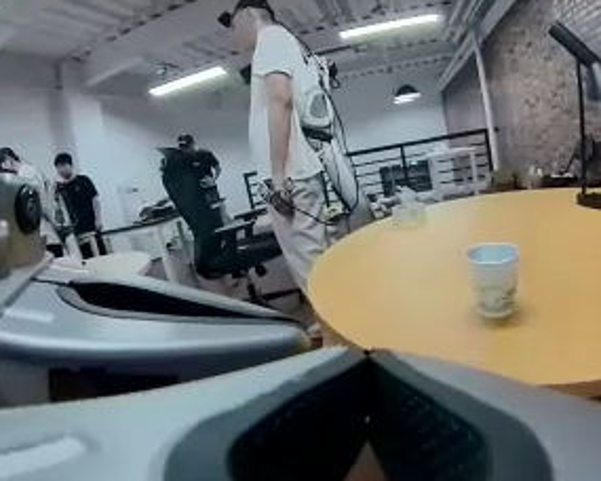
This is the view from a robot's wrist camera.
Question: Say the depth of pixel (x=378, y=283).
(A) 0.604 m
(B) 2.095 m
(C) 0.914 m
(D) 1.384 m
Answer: (A) 0.604 m

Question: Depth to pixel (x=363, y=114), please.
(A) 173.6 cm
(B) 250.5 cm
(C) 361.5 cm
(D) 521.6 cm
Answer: (D) 521.6 cm

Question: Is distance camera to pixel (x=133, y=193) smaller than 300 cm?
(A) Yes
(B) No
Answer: (B) No

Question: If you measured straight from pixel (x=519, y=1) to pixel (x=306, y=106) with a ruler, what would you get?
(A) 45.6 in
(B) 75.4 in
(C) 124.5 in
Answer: (C) 124.5 in

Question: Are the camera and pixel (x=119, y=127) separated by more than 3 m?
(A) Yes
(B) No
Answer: (A) Yes

